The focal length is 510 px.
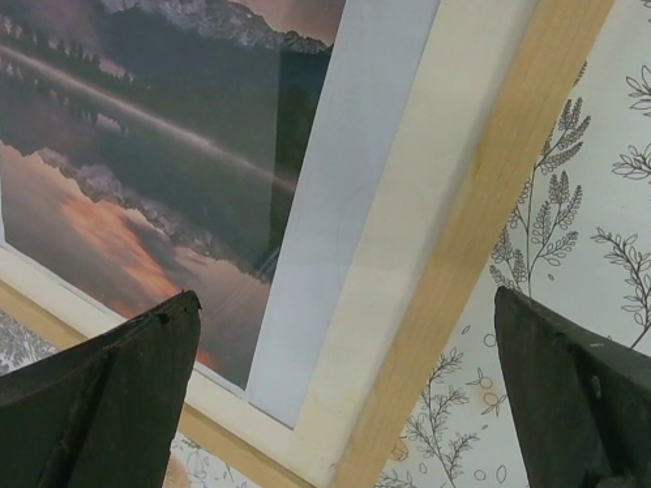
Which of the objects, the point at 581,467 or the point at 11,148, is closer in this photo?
the point at 581,467

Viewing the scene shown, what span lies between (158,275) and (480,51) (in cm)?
20.9

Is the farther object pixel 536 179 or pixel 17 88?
pixel 17 88

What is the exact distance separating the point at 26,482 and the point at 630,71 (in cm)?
19.4

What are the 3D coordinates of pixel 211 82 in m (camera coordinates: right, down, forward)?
(-0.051, -0.073, 0.233)

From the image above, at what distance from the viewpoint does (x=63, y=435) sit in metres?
0.081

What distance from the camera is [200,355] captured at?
311mm

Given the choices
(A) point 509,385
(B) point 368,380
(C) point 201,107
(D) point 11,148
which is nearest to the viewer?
(A) point 509,385

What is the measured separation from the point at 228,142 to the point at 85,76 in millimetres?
92

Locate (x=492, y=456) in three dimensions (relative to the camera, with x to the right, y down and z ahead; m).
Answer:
(0.082, 0.104, 0.246)

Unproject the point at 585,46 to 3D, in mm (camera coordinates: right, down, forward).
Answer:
(87, -66, 164)

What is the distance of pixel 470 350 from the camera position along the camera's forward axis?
0.760 feet

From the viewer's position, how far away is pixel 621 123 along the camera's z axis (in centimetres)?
17.1

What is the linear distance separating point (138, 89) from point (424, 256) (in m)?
0.160

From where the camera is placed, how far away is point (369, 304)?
245 millimetres

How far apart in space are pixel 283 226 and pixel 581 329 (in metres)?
0.160

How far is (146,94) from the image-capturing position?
25.2cm

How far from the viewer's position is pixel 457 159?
0.203m

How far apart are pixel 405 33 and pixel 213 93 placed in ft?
0.302

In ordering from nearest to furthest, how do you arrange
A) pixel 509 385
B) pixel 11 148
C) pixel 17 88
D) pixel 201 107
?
pixel 509 385
pixel 201 107
pixel 17 88
pixel 11 148

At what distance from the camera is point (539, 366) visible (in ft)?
0.366

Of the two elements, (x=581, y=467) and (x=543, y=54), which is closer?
(x=581, y=467)

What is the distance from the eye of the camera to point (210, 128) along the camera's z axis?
242 millimetres
